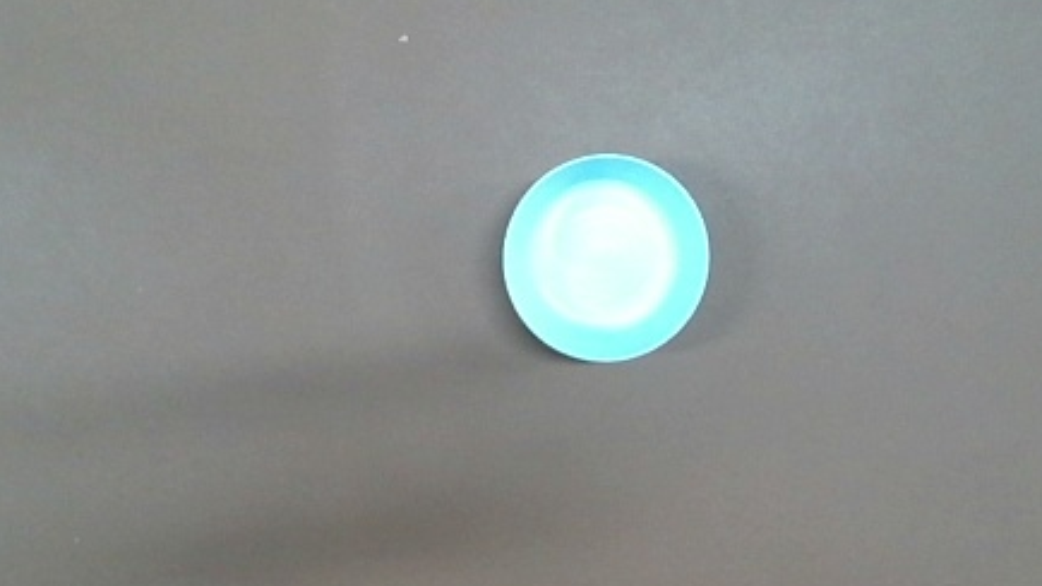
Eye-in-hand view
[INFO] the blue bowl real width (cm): 12.6
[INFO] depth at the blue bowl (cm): 58.4
